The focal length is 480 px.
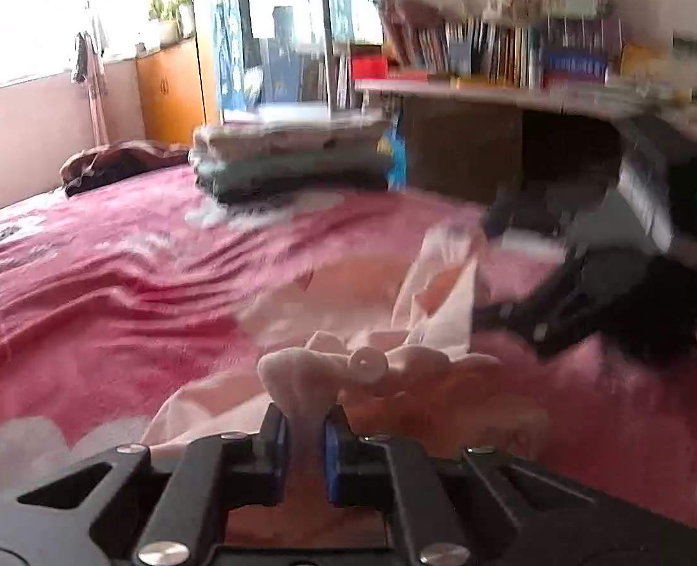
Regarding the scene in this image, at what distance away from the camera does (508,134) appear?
3.475ft

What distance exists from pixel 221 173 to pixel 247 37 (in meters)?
1.644

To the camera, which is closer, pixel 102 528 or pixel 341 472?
pixel 102 528

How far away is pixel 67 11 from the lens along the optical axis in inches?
100.34

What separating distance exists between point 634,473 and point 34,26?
373.8 cm

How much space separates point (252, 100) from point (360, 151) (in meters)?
1.559

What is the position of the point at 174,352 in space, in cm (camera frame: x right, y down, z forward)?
(-12.9, 5.1, 33.4)

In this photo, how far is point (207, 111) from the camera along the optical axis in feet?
8.253

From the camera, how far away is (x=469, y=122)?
115.3 centimetres

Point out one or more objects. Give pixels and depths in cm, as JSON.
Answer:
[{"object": "red flowered bedspread", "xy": [81, 303], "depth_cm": 38.2}]

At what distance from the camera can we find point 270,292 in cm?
40.3

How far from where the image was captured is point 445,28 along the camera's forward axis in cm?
148.2

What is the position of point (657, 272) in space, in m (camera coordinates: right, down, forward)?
(0.167, -0.008, 0.216)

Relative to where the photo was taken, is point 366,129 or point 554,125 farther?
point 554,125

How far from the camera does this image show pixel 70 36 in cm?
262.7

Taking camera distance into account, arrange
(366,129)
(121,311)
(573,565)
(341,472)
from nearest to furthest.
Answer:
(573,565) → (341,472) → (121,311) → (366,129)

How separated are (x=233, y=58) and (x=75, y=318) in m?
2.022

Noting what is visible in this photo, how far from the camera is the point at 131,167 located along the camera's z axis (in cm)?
100.0
